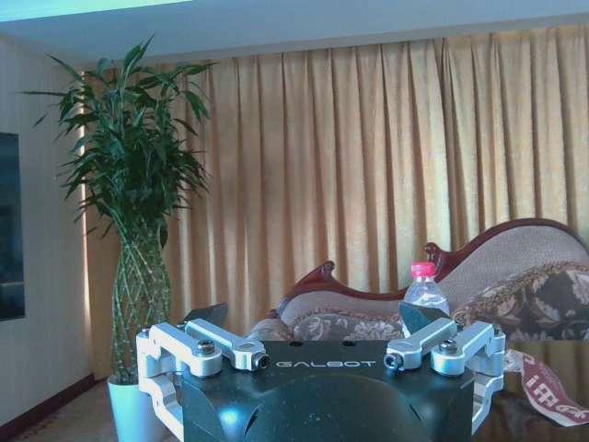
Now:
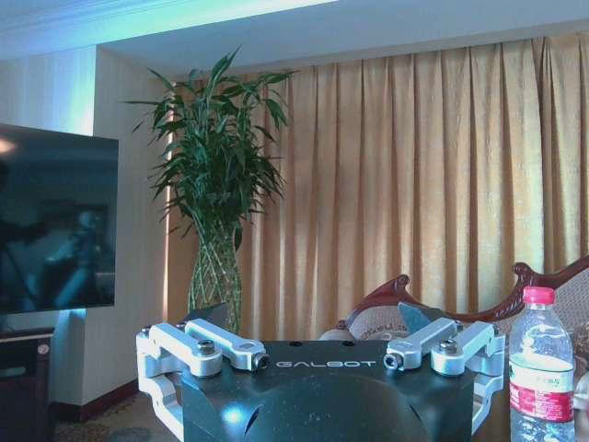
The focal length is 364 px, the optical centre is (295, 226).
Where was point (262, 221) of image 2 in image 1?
[188, 216]
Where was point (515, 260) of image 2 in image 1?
[427, 240]
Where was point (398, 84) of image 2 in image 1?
[317, 77]
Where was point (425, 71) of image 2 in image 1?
[342, 66]
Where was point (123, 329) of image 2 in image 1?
[37, 343]
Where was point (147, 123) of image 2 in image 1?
[52, 116]
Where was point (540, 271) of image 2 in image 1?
[448, 249]
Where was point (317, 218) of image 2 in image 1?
[245, 211]
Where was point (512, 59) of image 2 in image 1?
[417, 57]
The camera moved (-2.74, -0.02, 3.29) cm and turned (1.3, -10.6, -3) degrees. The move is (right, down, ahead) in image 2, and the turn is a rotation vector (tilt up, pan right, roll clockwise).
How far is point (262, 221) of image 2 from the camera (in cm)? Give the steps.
Match in image 1: (188, 216)
Lens distortion: small
With the camera's turn undone = (188, 216) rotated by (-1.3, 10.6, 3) degrees = (259, 221)
Parallax in x = 259 - 262 = -3 px, too small to triangulate
Depth ≈ 271.8 cm
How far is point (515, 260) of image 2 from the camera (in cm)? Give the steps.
Match in image 1: (427, 240)
Lens distortion: small
With the camera's turn undone = (427, 240) rotated by (-1.3, 10.6, 3) degrees = (509, 259)
Parallax in x = 509 - 515 = -6 px, too small to triangulate
Depth ≈ 222.3 cm
